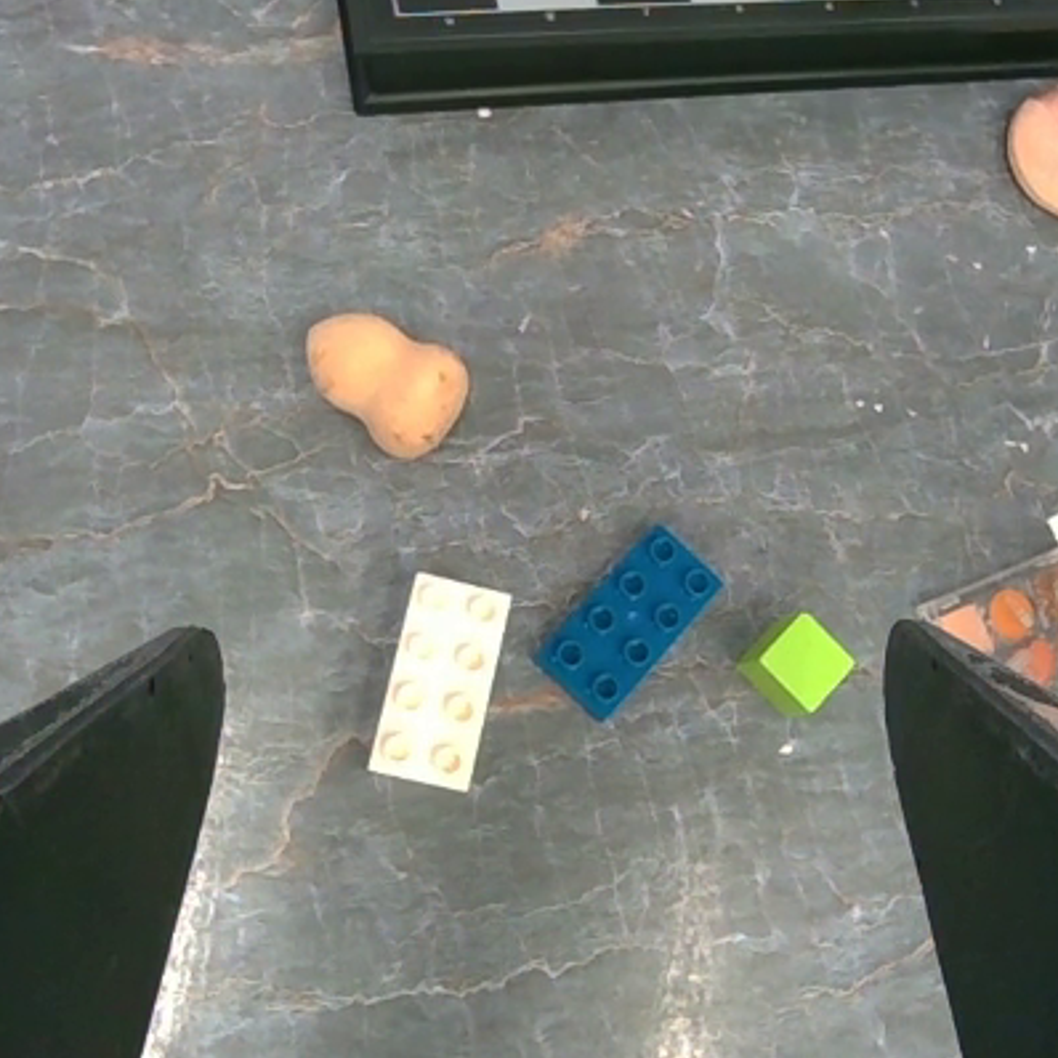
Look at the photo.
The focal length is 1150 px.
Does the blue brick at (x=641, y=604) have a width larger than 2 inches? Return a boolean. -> false
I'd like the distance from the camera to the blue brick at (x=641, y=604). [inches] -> 15.3 inches
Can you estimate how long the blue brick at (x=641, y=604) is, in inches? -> 2.5 inches
